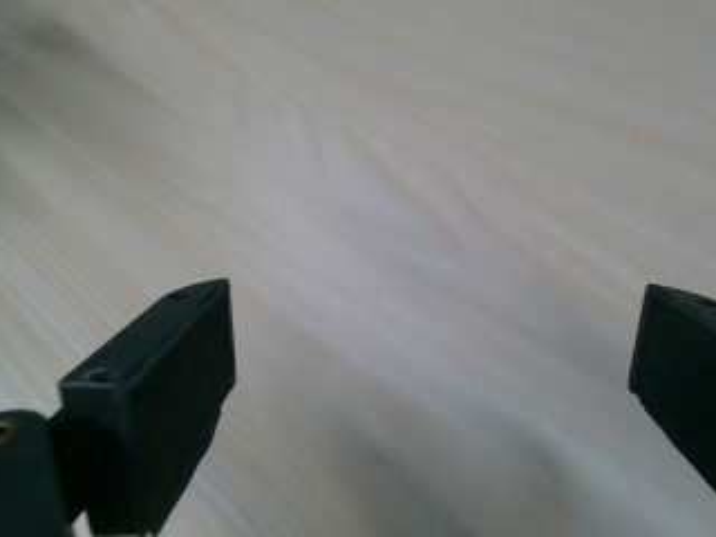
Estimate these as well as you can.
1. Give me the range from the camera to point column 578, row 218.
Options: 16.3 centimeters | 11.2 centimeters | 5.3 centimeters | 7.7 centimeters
16.3 centimeters
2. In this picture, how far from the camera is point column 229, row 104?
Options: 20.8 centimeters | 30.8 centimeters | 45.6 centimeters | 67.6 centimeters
20.8 centimeters
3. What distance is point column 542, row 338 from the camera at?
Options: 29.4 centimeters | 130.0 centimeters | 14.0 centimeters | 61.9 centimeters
14.0 centimeters
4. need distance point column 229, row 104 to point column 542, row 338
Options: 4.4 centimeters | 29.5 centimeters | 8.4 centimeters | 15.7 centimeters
15.7 centimeters
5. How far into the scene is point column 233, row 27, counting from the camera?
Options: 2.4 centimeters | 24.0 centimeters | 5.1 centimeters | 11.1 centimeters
24.0 centimeters
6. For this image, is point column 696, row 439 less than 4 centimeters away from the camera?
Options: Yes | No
No
